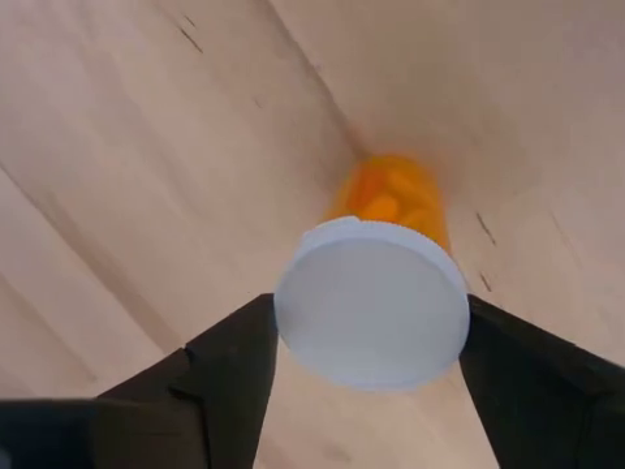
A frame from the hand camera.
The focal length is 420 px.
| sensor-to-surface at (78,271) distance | 20.9 cm |
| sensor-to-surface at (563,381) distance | 6.2 cm |
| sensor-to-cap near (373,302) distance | 9.1 cm |
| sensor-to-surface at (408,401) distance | 19.5 cm |
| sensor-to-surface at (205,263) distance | 19.1 cm |
